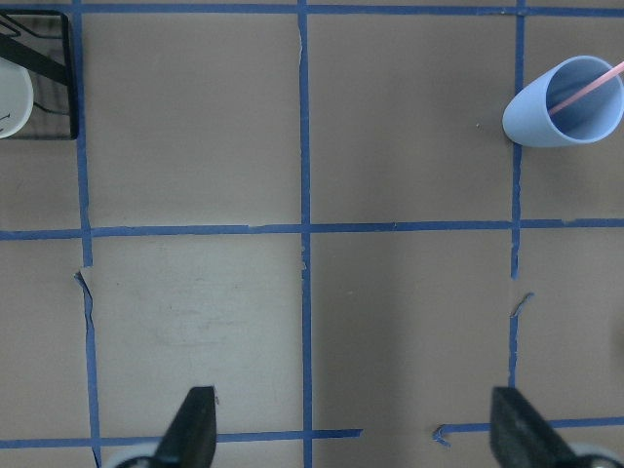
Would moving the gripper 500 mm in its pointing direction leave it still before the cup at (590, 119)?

No.

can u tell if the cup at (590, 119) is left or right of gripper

Right.

